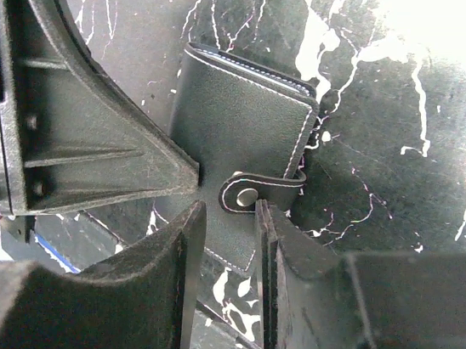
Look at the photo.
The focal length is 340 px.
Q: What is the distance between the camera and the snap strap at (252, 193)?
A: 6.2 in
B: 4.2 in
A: A
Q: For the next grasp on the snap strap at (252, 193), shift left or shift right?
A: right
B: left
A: A
